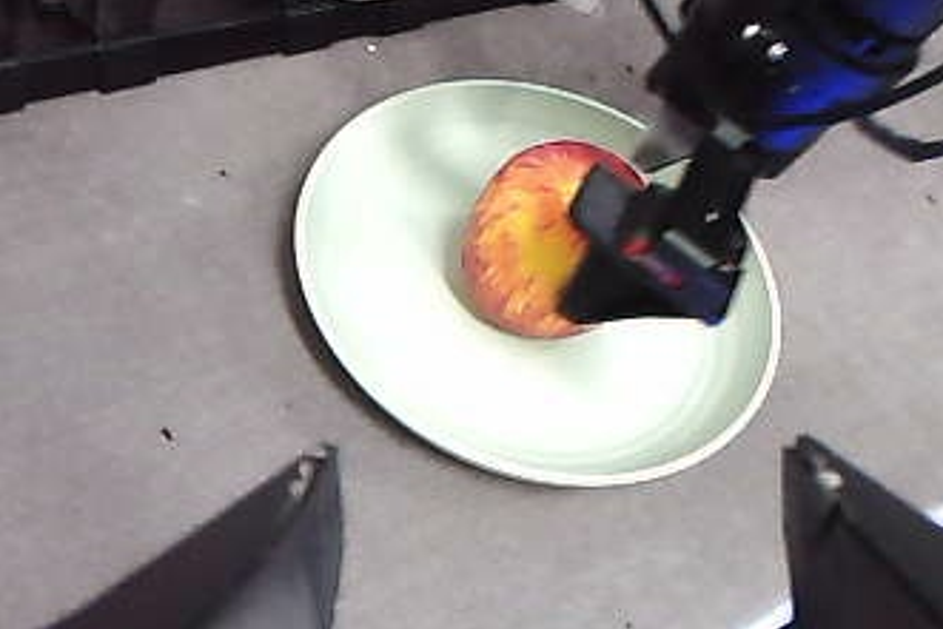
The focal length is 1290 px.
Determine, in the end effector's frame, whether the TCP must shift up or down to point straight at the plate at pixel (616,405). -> down
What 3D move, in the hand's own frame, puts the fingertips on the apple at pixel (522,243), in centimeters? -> left by 1.7 / down by 10.0 / forward by 33.3
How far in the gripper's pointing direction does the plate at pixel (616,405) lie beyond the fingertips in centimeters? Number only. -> 34.0
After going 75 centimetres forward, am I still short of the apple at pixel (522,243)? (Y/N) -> N.
